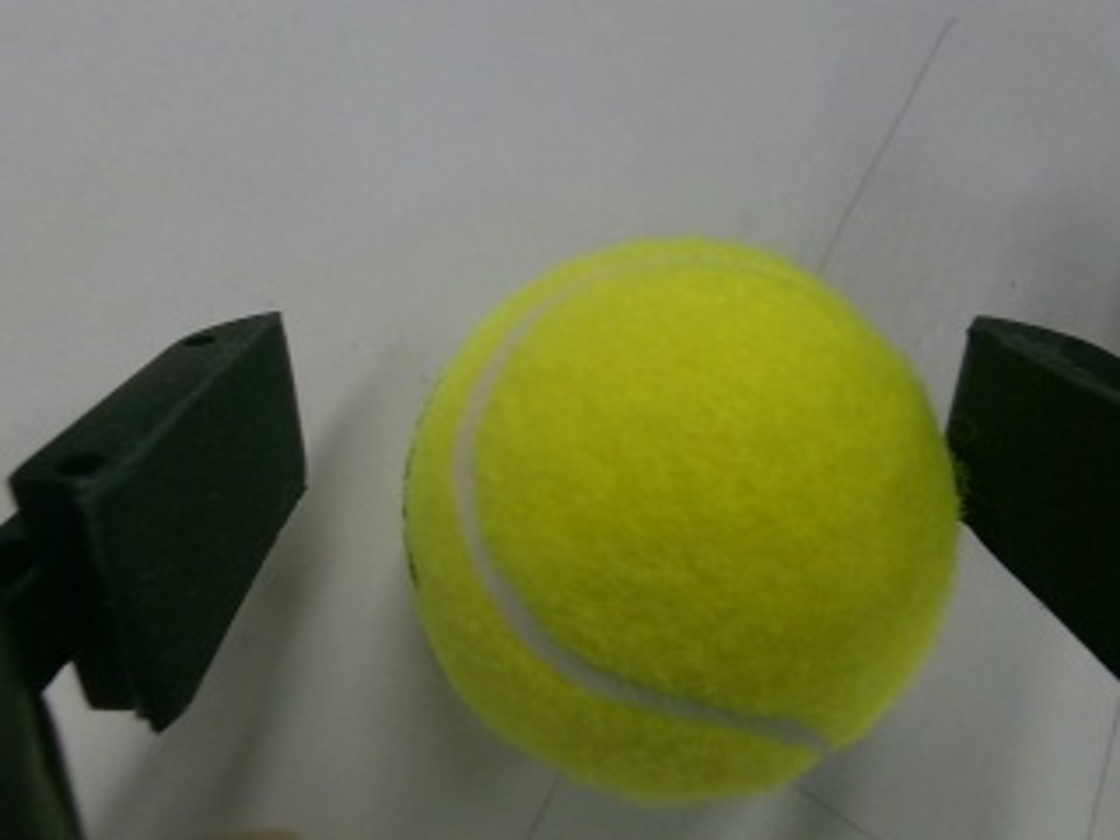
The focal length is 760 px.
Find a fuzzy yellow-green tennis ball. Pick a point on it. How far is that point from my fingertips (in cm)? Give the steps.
Where the fingertips would meet: pixel (607, 387), depth: about 10.8 cm
Fuzzy yellow-green tennis ball: pixel (680, 505), depth: about 6.6 cm
Ahead = object depth - fingertip depth = 6.6 - 10.8 = -4.2 cm
Right of the fingertips: about 0.5 cm
Down from the fingertips: about 1.2 cm
Distance = sqrt(ahead^2 + right^2 + down^2) = sqrt((-4.2)^2 + 0.5^2 + 1.2^2) = 4.4 cm
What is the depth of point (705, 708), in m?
0.068
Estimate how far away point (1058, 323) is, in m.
0.176
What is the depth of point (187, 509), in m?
0.073
